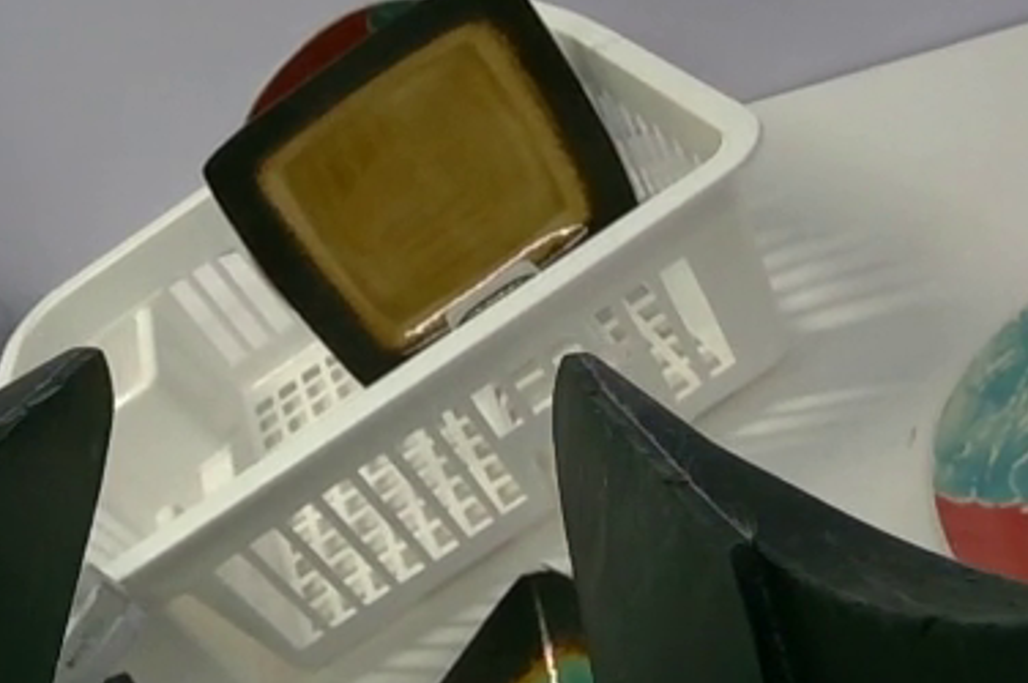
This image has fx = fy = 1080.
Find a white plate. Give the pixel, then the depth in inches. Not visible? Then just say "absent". absent
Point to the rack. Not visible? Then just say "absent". column 427, row 465
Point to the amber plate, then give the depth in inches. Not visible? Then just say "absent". column 422, row 189, 23.4 in
